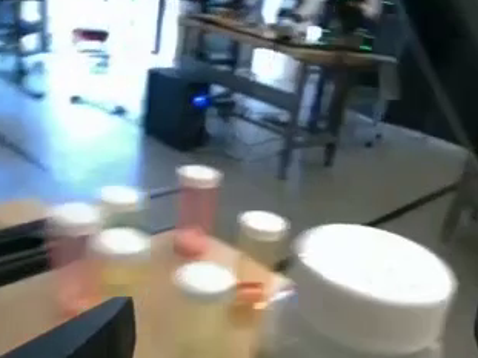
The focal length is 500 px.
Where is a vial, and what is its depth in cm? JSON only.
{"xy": [122, 243], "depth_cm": 24.3}
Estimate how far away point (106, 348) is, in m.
0.089
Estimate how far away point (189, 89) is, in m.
3.303
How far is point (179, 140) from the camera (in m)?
3.390
